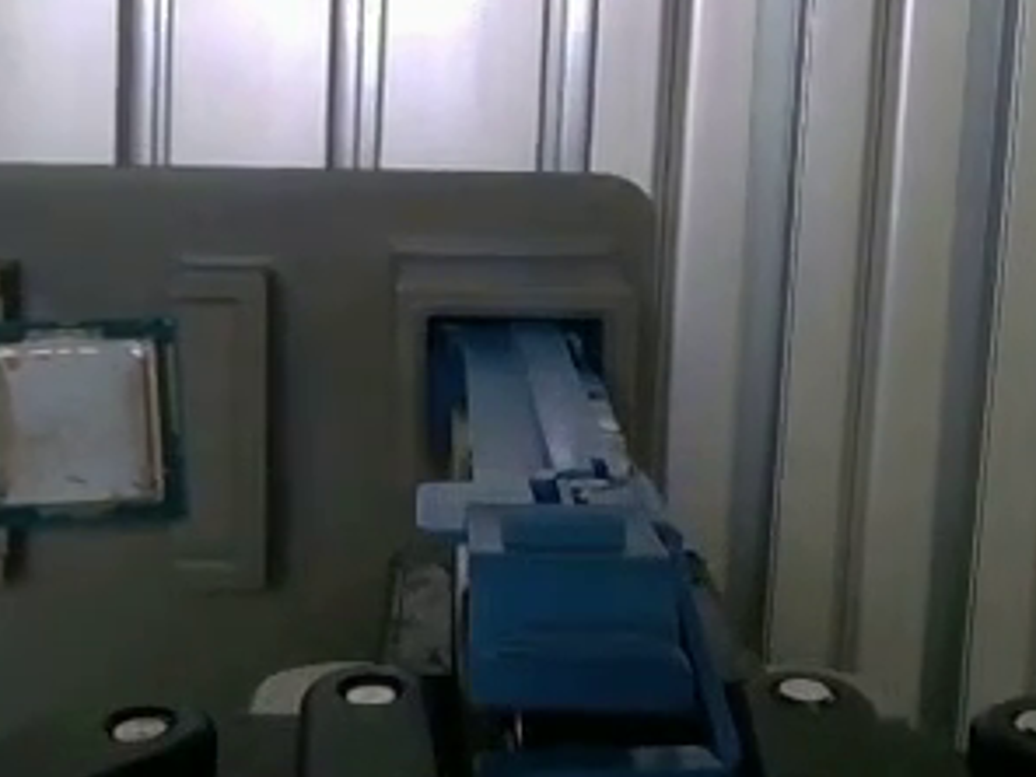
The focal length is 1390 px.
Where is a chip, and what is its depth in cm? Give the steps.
Pixel: (68, 421)
Edge pixels: (70, 328), (77, 520)
Size in the image = sqrt((77 - 70)^2 + (520 - 328)^2) = 192 px
Real size ≈ 3.5 cm
Depth = focal length * real size / size in the image = 1390 * 3.5 / 192 = 25.3 cm
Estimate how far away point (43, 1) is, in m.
0.25
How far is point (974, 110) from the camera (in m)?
0.26
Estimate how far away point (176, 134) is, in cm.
25.7
